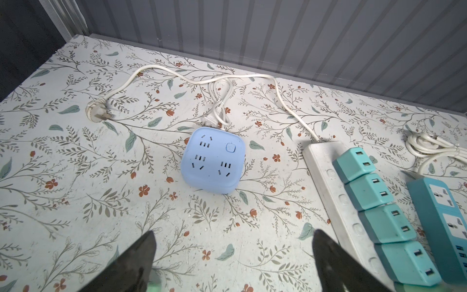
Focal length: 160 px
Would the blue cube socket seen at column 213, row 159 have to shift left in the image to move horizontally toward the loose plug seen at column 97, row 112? yes
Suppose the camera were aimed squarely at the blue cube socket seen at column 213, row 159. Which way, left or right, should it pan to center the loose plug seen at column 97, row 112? left
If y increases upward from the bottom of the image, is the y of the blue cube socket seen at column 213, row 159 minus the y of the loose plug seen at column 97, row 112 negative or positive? negative
